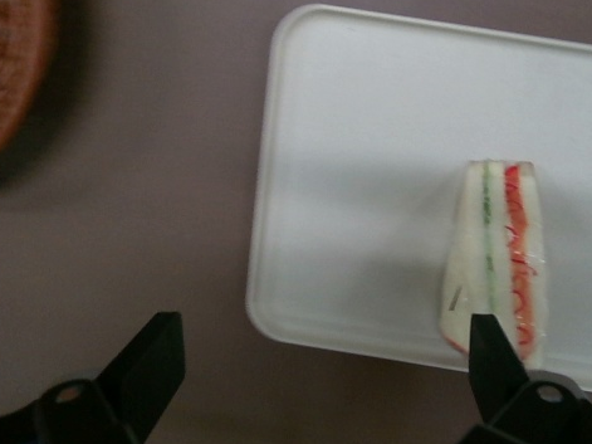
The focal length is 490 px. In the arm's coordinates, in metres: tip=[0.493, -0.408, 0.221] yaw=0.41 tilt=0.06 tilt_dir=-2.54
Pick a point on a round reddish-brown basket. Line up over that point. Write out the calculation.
Round reddish-brown basket: at (6, 9)
Going straight down, the gripper lands at: (367, 182)
Offset right in the image ≈ -0.256 m
Offset up in the image ≈ 0.130 m
Image right, in the arm's axes = (cos(yaw), sin(yaw)) = (cos(0.41), sin(0.41)) = (0.917, 0.399)
Image up, in the arm's axes = (-sin(yaw), cos(yaw)) = (-0.399, 0.917)
Move = offset right × image right + offset up × image up = -0.256 × (0.917, 0.399) + 0.130 × (-0.399, 0.917) = (-0.287, 0.017) m
New position = tip + move = (0.493, -0.408) + (-0.287, 0.017) = (0.206, -0.391) m
Length of the move = √((-0.287)² + 0.017²) = 0.288 m
Lined up to begin with (within 0.02 m)? 0.288 ≥ 0.02, so no
